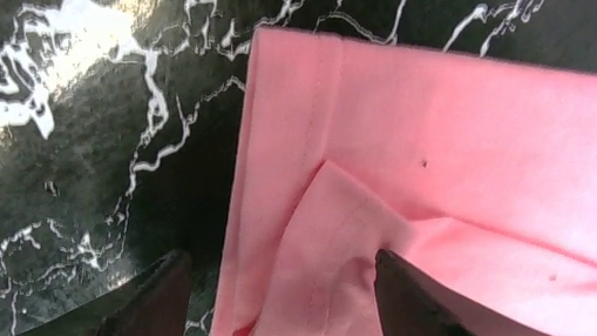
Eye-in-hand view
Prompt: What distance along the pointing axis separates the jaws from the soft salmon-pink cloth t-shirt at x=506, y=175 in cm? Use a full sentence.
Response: Along the gripper's pointing direction, the soft salmon-pink cloth t-shirt lies ahead of the fingertips by 2.2 cm.

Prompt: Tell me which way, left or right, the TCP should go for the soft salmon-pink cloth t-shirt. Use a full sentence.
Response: The lateral correction needed for the soft salmon-pink cloth t-shirt is to the right.

